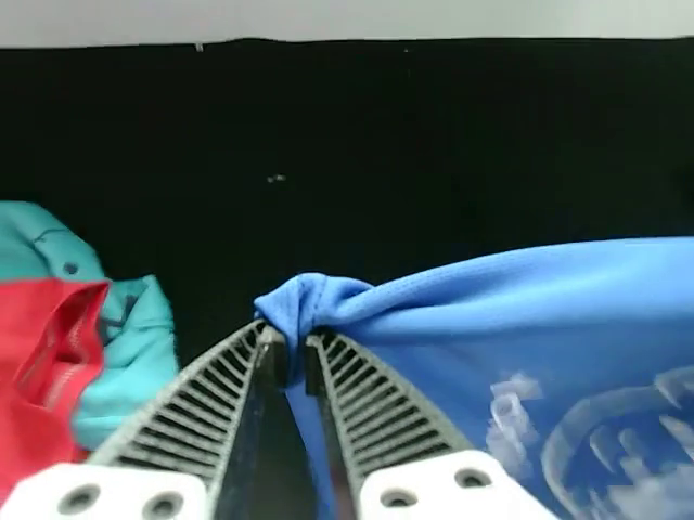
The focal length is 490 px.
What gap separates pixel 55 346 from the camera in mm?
291

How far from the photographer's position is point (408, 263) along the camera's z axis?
40.1cm

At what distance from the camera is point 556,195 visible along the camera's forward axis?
1.327ft

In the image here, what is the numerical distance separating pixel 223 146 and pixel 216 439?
15.09 inches

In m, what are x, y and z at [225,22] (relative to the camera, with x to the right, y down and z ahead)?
(-0.110, -0.215, 0.445)

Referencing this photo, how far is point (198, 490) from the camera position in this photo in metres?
0.072

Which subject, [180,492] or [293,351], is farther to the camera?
[293,351]

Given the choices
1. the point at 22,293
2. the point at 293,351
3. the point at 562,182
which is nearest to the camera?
the point at 293,351

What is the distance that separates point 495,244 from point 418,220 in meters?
0.066

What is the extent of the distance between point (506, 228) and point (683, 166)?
14.6cm

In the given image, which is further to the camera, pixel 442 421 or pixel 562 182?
pixel 562 182

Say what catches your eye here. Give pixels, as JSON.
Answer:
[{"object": "blue shirt", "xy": [521, 314]}, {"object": "table", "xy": [455, 130]}]

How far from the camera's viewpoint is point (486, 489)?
74 mm

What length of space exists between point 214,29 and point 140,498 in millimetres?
457

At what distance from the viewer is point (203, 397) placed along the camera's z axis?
0.097 m

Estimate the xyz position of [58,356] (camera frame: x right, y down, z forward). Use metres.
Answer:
(-0.171, 0.058, 0.291)

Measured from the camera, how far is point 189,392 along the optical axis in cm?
9.8

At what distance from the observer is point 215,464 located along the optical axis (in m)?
0.082
